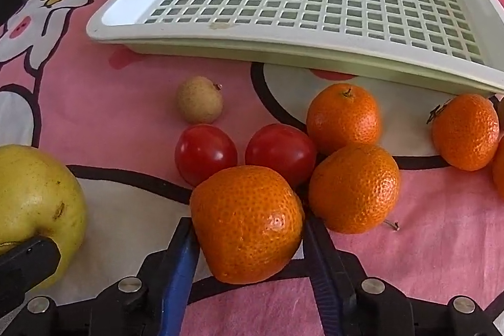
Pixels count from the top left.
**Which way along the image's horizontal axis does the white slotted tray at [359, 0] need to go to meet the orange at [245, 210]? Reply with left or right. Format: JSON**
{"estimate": "left"}

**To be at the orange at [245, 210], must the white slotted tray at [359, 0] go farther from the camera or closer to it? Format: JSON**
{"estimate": "closer"}

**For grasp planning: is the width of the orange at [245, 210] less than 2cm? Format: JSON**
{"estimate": false}

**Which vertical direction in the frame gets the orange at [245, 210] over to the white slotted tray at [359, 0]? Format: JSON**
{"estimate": "up"}

